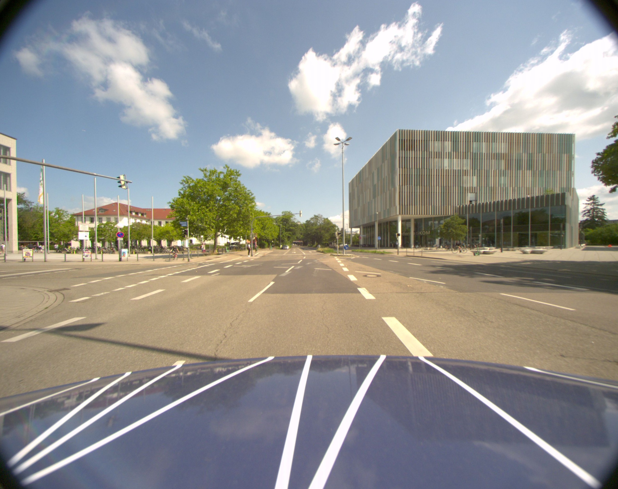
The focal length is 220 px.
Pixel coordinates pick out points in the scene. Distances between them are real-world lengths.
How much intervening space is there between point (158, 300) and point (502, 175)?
233ft

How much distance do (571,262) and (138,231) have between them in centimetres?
5737

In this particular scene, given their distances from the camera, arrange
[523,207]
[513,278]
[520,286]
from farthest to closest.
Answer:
[523,207]
[513,278]
[520,286]

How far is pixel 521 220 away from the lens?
43.2 metres

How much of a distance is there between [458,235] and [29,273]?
4683 cm

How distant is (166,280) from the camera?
10554 millimetres

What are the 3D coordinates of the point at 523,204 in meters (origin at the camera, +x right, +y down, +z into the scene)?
(42.11, -8.23, 42.82)

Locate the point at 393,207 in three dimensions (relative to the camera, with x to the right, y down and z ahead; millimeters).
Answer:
(20342, -9723, 53258)

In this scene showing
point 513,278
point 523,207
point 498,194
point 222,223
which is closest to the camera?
point 513,278

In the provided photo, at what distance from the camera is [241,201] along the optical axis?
28399 millimetres

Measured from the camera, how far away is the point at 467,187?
169 feet

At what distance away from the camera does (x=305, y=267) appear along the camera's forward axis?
586 inches

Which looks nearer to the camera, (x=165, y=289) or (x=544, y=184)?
(x=165, y=289)

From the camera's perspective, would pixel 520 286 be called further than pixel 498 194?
No

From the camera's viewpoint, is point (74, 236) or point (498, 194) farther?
point (498, 194)

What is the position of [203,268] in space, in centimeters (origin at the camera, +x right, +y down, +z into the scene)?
(-748, 152, 1518)

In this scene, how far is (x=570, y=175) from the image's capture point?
176 ft

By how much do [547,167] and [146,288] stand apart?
8132cm

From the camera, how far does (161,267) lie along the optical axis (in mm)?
17207

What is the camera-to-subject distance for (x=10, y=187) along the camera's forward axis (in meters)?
35.3

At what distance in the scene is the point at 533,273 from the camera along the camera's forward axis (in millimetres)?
11815

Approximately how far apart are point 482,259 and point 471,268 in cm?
856

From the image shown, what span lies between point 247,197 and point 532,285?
29434mm
